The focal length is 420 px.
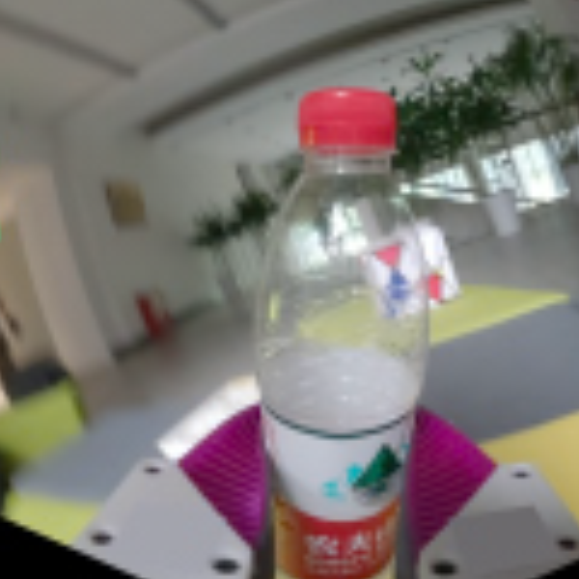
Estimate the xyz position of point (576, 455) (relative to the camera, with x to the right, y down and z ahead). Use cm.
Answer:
(26.8, 17.3, 31.3)

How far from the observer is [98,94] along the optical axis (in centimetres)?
428.7

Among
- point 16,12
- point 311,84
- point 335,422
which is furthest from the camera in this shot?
point 311,84

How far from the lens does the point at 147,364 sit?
402.6 cm

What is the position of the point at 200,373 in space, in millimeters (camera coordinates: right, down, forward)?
(-678, 643, 3101)

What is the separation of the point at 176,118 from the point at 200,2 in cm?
313.2

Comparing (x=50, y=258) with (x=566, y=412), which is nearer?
(x=566, y=412)

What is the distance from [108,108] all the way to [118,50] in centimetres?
137.4

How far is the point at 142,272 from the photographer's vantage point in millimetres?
5727

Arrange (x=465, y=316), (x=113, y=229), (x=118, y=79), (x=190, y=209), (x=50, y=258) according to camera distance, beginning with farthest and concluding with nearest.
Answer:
1. (x=190, y=209)
2. (x=113, y=229)
3. (x=50, y=258)
4. (x=118, y=79)
5. (x=465, y=316)

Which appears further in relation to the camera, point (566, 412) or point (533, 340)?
point (533, 340)

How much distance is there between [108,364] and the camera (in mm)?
4653

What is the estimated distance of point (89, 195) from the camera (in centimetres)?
492.2

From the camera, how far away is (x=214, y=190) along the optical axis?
879.9cm

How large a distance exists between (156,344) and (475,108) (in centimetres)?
446.1

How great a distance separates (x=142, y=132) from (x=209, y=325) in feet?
11.992

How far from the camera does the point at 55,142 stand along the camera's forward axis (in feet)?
14.460

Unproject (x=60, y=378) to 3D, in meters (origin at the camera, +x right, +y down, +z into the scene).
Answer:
(-1.198, 0.491, 1.922)

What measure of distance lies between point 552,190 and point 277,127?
5.636 metres

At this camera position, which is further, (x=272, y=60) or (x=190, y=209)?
(x=190, y=209)

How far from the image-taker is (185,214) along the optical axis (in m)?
7.375

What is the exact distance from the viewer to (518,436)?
0.391 metres

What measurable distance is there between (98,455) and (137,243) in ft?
17.380
